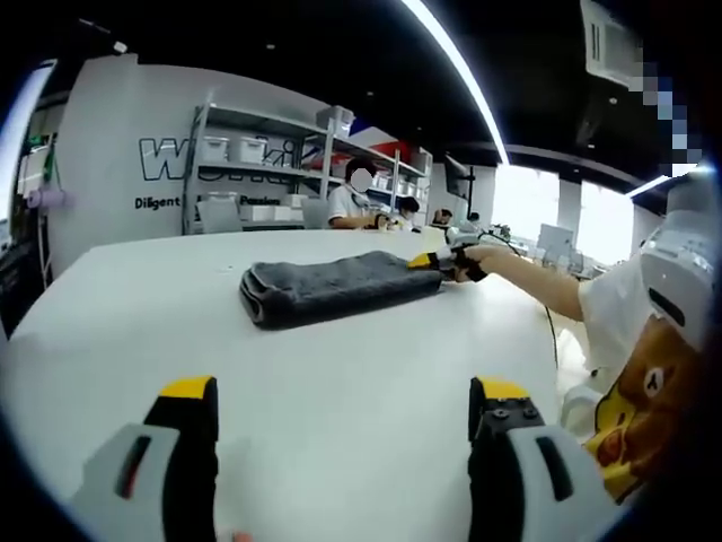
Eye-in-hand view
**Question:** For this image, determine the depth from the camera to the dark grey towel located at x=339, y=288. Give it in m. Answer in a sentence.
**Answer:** From the viewpoint of this photo, the dark grey towel located at x=339, y=288 is 0.340 m away.

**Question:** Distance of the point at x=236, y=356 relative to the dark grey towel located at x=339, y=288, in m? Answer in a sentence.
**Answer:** The point at x=236, y=356 lies at a distance from the dark grey towel located at x=339, y=288 of about 0.177 m.

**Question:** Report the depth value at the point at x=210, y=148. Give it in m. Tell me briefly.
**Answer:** The depth at the point at x=210, y=148 is 1.627 m.

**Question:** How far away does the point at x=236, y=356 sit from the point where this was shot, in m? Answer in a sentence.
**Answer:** The z-distance from the camera to the point at x=236, y=356 is 0.201 m.

